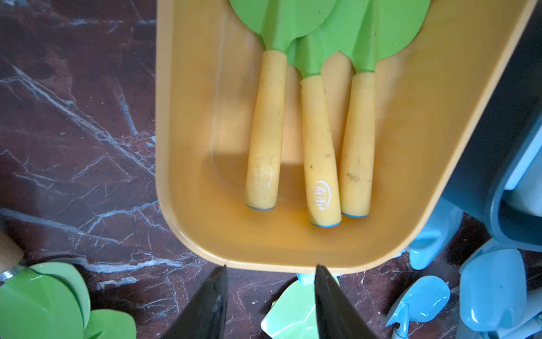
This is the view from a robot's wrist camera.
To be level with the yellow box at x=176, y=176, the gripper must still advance 1.0 in.
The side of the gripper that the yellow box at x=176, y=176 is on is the left.
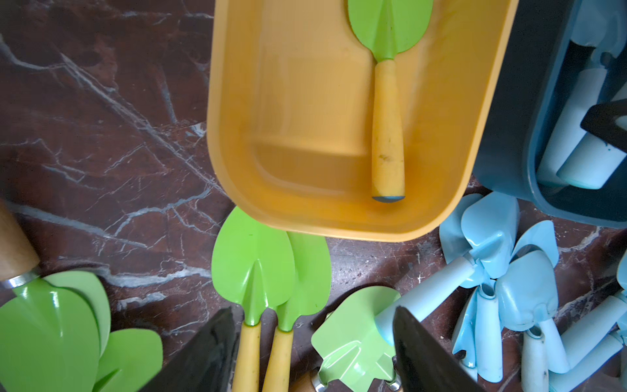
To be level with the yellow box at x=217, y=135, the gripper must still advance 2.0 in.
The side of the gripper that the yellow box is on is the left.
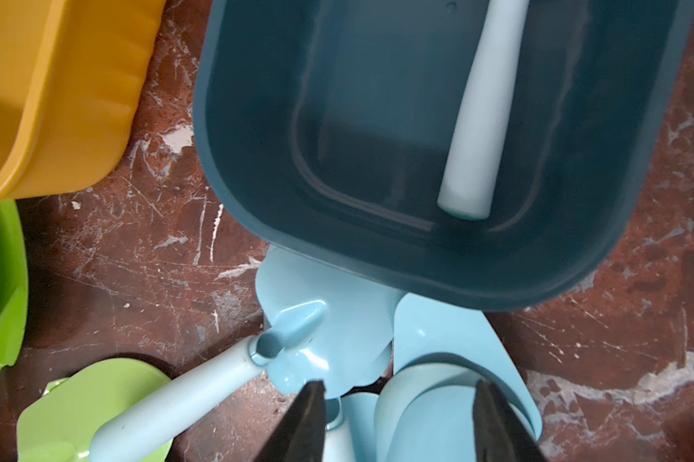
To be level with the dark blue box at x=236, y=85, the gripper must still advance 3.7 in.
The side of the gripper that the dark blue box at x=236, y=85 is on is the left.
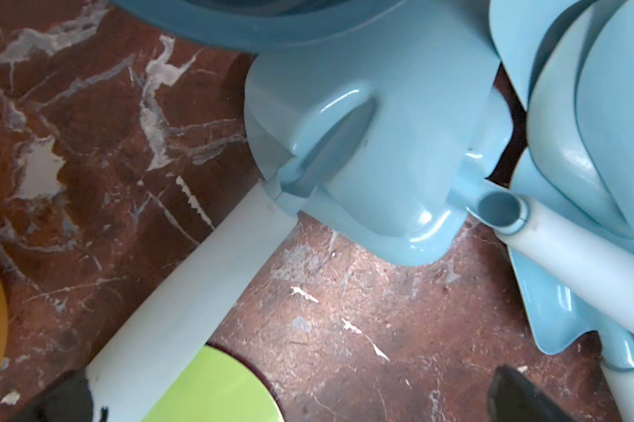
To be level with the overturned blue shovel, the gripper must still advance 1.9 in.
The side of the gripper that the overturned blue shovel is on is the right.
